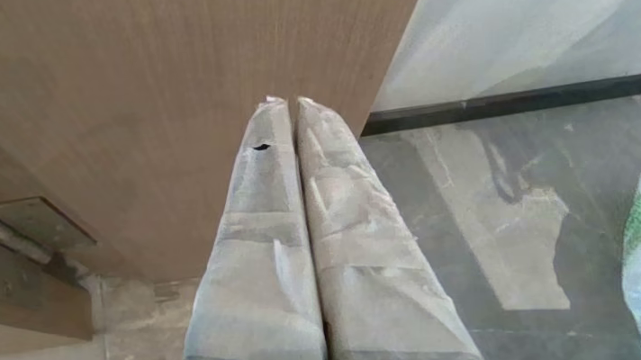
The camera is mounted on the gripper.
Input: how much further back is the spot at (517,219) compared to the spot at (65,76)
Measure in centimetres.
Output: 54.9
Input: At what distance from the camera does the spot at (55,287) appear, in centimetres?
Output: 53.5
Input: Give me the range from the camera to the spot at (540,146). Measure in centimetres.
Output: 79.6
